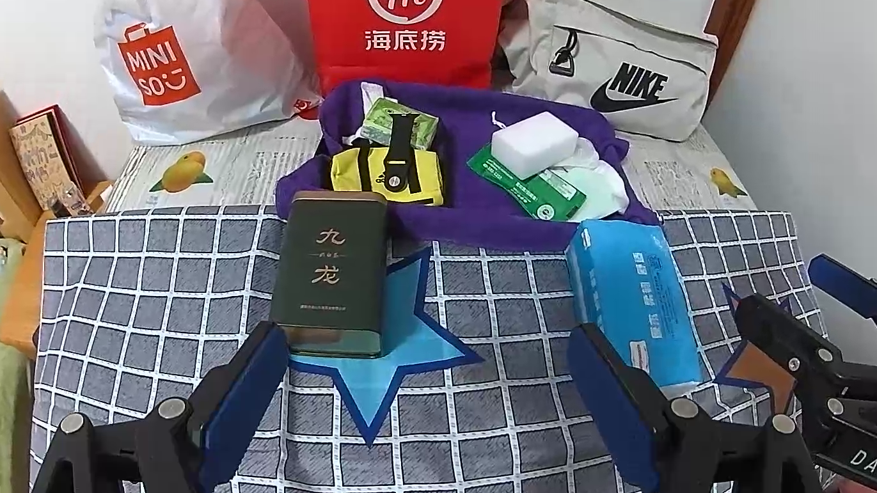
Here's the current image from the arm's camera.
How wide should I open the fingers to get around the white sponge? 56 millimetres
How far apart are the purple cloth at column 480, row 186 and the white sponge at column 534, row 144 in real space, point to point? 73 millimetres
The white plastic bag or the grey pouch, farther from camera? the grey pouch
How far from the grey pouch at column 614, row 64 is the dark green tin at column 329, row 275? 430 millimetres
Which is nearer in depth, the dark green tin or the black strap? the dark green tin
Hey, which is nearer the camera, the blue star or the crumpled white wrapper? the blue star
distance camera the white sponge 372 millimetres
